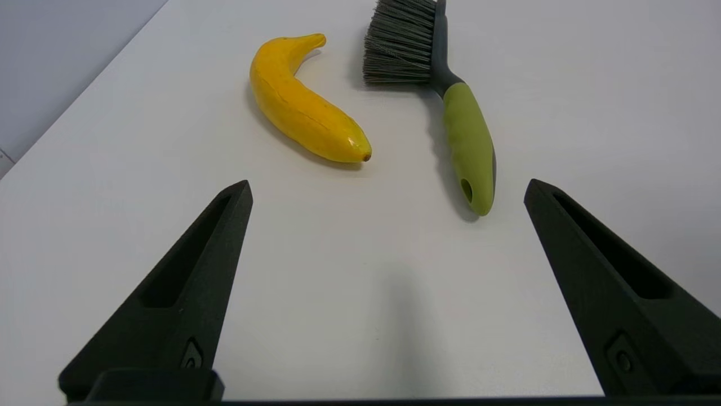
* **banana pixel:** (307, 104)
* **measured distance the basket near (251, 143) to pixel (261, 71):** can't see any basket
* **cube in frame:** NO
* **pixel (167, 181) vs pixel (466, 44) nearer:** pixel (167, 181)
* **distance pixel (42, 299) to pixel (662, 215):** 35.5 centimeters
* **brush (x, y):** (459, 107)
